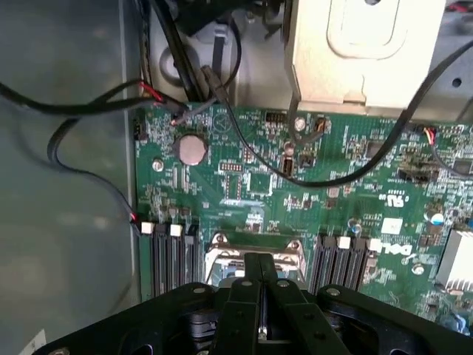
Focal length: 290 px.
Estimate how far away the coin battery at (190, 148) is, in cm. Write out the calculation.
Real size ≈ 2.2 cm
Endpoints: (179, 158), (204, 138)
Size in the image = √((204 - 179)² + (158 - 138)²) = 32 px
Depth = focal length × real size / size in the image = 290 × 2.2 / 32 = 19.9 cm
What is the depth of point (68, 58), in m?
0.130
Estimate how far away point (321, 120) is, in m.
0.187
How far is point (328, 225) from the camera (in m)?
0.210
